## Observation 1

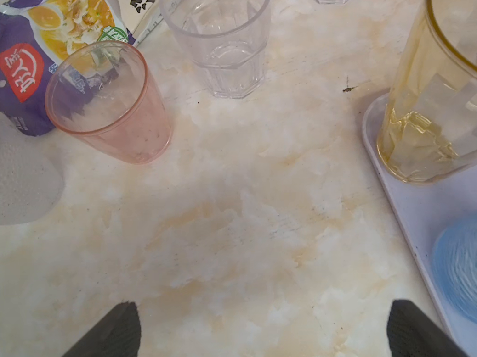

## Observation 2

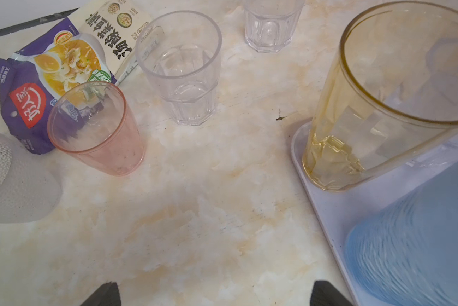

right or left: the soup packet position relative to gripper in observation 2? Left
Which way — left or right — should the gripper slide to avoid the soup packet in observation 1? Right
